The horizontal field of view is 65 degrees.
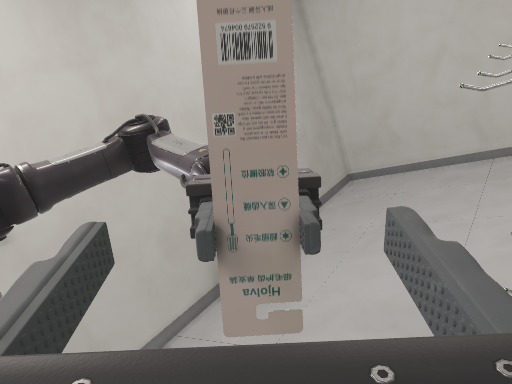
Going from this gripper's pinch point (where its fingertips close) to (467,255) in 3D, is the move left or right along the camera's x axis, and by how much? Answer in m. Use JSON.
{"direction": "right", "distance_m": 0.068}

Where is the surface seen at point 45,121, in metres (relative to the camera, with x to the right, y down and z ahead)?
(-1.152, -0.386, 2.193)

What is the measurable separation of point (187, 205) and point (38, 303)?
9.289 feet

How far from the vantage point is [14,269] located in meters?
1.98

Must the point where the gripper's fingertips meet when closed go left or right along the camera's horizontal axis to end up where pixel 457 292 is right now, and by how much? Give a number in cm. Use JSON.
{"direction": "right", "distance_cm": 5.7}

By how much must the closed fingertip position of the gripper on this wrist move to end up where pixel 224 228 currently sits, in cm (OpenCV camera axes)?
(-1.7, 0.6, 10.2)

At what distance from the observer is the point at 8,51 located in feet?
6.86

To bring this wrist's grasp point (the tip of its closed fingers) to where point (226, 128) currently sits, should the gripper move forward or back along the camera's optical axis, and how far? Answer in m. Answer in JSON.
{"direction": "forward", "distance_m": 0.088}

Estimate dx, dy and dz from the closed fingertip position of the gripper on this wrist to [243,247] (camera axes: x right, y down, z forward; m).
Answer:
(-0.005, 0.019, 0.105)

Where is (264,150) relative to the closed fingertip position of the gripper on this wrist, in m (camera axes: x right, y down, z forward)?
(0.009, -0.044, 0.091)

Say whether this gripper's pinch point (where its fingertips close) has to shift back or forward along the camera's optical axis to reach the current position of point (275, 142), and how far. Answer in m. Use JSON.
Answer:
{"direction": "forward", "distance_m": 0.091}

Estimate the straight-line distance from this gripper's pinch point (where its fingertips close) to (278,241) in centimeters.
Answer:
10.7

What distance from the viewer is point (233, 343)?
235.4 centimetres

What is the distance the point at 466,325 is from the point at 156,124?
67.0 centimetres

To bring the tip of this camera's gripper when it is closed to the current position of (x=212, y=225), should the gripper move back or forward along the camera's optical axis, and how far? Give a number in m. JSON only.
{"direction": "forward", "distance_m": 0.093}

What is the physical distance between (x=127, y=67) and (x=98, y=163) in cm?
221.0

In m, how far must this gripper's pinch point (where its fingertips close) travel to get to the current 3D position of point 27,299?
0.08

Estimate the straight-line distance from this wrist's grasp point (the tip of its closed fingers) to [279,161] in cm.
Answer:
10.2

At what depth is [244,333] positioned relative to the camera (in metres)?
0.28

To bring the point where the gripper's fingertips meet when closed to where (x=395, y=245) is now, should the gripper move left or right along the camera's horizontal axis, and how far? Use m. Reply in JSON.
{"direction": "right", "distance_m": 0.055}
